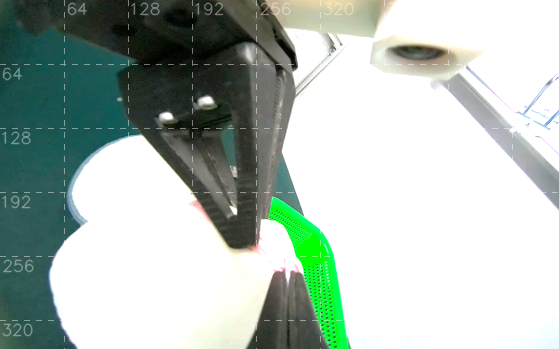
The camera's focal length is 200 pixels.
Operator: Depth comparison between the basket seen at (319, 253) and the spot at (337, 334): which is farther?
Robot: The basket seen at (319, 253)
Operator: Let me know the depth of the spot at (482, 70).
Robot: 44.9 cm
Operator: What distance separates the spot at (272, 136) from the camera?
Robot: 8.9 cm
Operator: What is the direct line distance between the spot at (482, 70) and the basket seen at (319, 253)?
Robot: 55.6 cm
